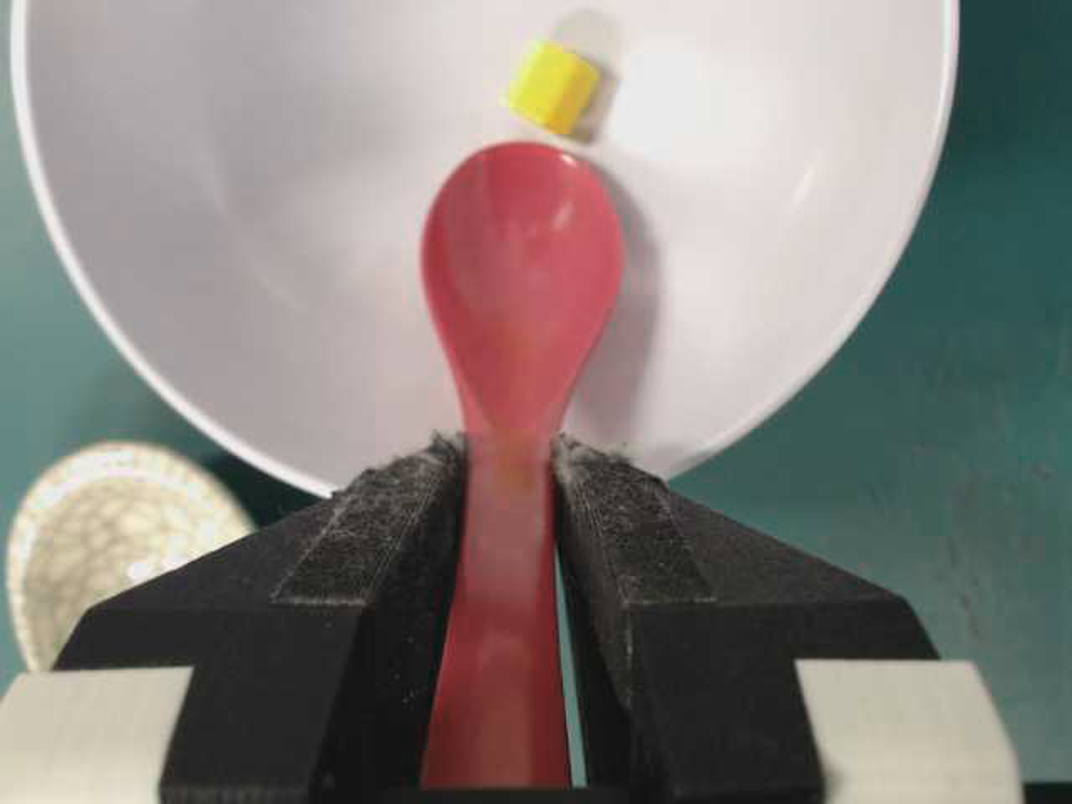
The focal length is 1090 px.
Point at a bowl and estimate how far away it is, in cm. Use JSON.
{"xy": [253, 203], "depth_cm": 20.7}
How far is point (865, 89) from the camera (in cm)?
17.1
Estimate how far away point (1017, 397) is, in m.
0.22
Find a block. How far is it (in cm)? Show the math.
Pixel: (556, 82)
Edges: (540, 126), (570, 47)
Apparent size = √((570 − 540)² + (126 − 47)²) = 85 px
Real size ≈ 1.5 cm
Depth = focal length × real size ÷ apparent size = 1090 × 1.5 ÷ 85 = 19.2 cm
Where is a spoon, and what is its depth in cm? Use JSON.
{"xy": [518, 283], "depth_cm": 19.1}
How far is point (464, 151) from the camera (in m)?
0.21
